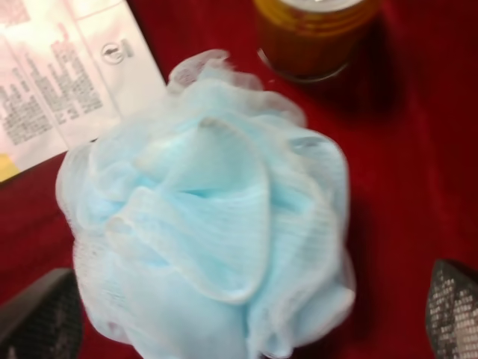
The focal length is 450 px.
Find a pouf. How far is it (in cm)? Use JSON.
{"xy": [217, 218], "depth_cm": 16.5}
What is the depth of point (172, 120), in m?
0.182
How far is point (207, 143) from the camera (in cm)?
16.2
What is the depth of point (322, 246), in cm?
17.4
